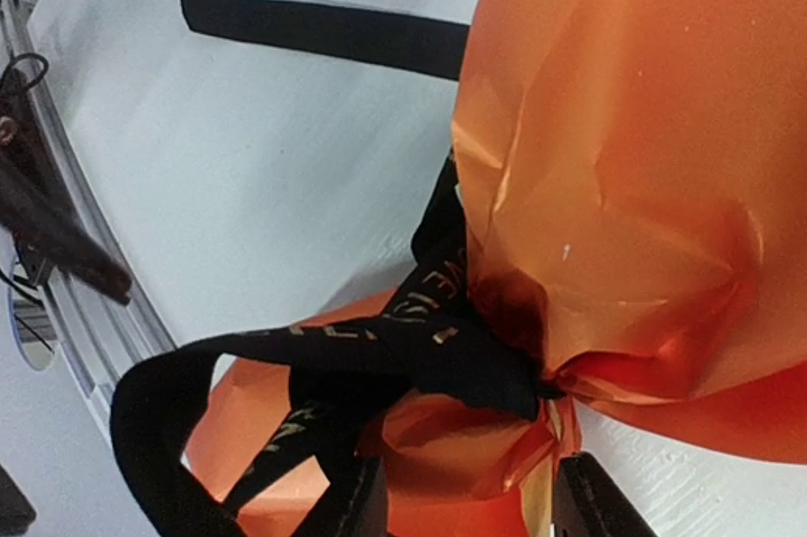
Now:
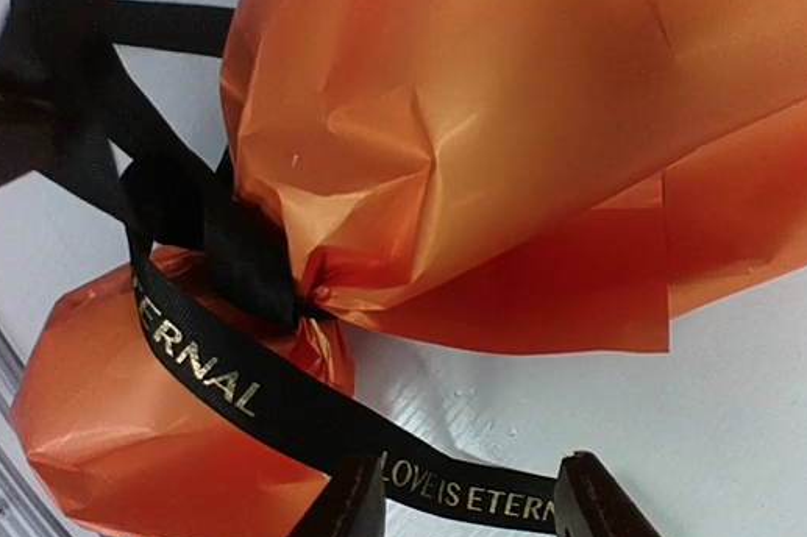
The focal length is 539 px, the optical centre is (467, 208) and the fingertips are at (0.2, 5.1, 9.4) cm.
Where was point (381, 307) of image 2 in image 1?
[637, 401]
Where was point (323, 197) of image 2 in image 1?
[602, 300]
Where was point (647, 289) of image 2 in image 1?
out of view
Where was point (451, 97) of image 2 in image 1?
[778, 207]
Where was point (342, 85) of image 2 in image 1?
[628, 164]
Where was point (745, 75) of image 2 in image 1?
out of view
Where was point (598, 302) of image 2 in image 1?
out of view
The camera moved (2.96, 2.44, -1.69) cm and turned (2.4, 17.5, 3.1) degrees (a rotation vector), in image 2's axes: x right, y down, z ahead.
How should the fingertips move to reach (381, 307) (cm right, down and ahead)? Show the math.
Same point in image 1: (637, 401)
Lens distortion: too large to triangulate
Depth by eye ≈ 14.2 cm
Right of the camera = (x − centre x) × depth ÷ focal length = (381 − 467) × 14.2 ÷ 539 = -2.3 cm
Down from the camera = (y − centre y) × depth ÷ focal length = (307 − 208) × 14.2 ÷ 539 = 2.6 cm
Offset = (right, down, depth) − fingertips = (-2.3, 2.6, 14.2) − (0.2, 5.1, 9.4) = (-2.5, -2.5, 4.8) cm
Between the fingers? no
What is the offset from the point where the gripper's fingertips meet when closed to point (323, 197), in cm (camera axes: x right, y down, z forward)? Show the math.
Same point in image 1: (602, 300)
Lens distortion: small
Corrected for the turn = (602, 300) rotated by (-2.4, -17.5, -3.1) degrees = (440, 318)
Parallax in y = 318 − 197 = 121 px
Pixels from centre = 318 − 208 = 110 px
Depth = (focal length × move down − pixels from centre × move ahead) ÷ parallax = (539 × 2.44 − 110 × (-1.69)) ÷ 121 = (1315.16 − (-185.9)) ÷ 121 = 1501.06 ÷ 121 = 12.4 cm
Right of the camera = (x − centre x) × depth ÷ focal length = (323 − 467) × 12.4 ÷ 539 = -3.3 cm
Down from the camera = (y − centre y) × depth ÷ focal length = (197 − 208) × 12.4 ÷ 539 = -0.3 cm
Offset = (right, down, depth) − fingertips = (-3.3, -0.3, 12.4) − (0.2, 5.1, 9.4) = (-3.5, -5.4, 3.0) cm
Between the fingers? no
